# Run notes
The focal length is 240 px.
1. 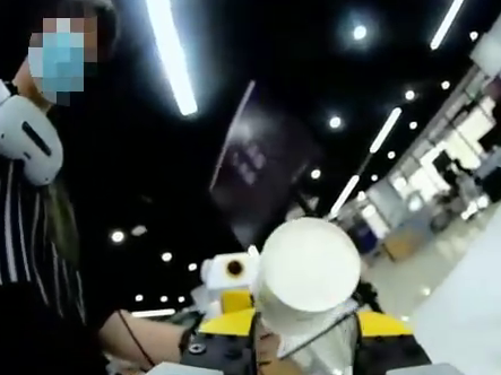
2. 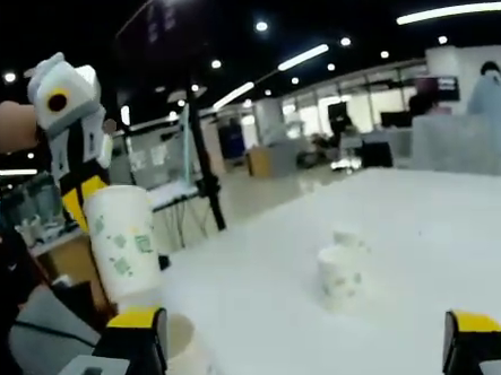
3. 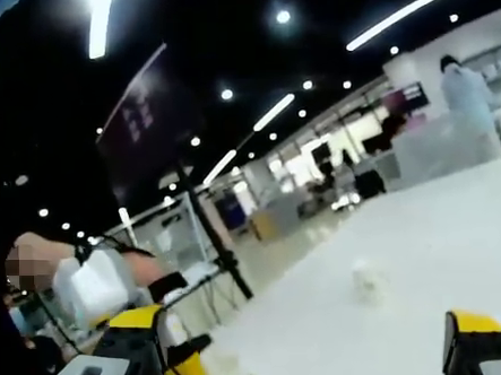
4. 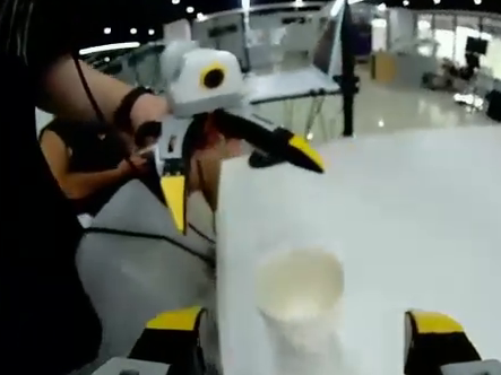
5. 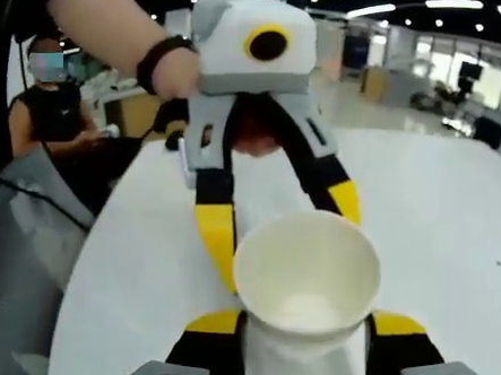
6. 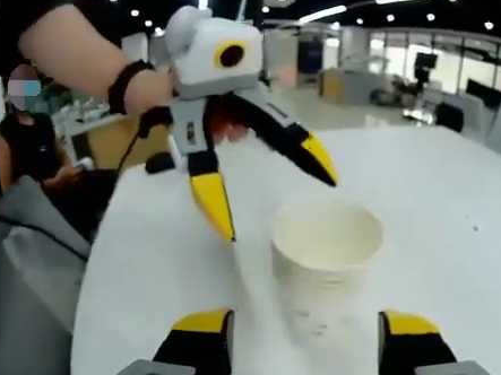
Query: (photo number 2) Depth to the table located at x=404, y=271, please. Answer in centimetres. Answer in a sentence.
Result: The camera is 32 centimetres from the table located at x=404, y=271.
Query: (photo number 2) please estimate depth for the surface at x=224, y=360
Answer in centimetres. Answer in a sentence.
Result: I'd say 25 centimetres.
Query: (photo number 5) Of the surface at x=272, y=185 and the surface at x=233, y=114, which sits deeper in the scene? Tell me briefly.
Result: The surface at x=272, y=185, I'd say.
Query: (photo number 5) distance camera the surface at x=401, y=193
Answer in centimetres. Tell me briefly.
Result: Depth: 34 centimetres.
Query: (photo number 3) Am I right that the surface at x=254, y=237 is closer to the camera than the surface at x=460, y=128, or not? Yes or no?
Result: no
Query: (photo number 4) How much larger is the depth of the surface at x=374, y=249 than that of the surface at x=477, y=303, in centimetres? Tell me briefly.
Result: Close to 13 centimetres.
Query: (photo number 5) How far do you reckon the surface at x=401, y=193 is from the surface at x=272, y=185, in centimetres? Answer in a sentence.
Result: It's about 22 centimetres.
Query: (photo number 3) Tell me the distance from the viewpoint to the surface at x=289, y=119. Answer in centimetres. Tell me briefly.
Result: About 526 centimetres from the camera.
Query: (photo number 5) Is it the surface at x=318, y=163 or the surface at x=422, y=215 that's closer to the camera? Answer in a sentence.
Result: Pretty sure it's the surface at x=318, y=163.
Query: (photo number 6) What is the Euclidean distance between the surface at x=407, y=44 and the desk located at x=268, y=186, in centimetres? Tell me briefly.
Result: Best guess: 562 centimetres.
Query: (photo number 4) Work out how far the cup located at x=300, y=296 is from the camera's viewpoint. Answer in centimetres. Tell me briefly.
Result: About 16 centimetres from the camera.
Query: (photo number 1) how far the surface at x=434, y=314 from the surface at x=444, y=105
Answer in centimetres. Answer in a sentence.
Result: My estimate is 572 centimetres.
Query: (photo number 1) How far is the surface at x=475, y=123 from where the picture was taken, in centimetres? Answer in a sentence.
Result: Its depth is about 334 centimetres.
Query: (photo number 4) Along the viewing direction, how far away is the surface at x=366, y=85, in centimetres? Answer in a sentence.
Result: I'd say 441 centimetres.
